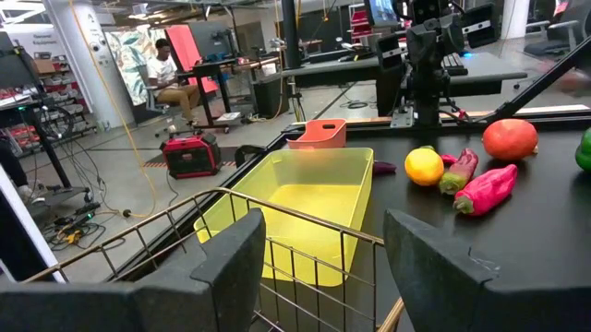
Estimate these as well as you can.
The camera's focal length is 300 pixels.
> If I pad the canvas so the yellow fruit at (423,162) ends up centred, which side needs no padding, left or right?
left
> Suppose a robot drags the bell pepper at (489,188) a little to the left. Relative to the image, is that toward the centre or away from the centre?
toward the centre
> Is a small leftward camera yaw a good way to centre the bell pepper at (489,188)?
no
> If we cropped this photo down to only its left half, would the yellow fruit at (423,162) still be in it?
no
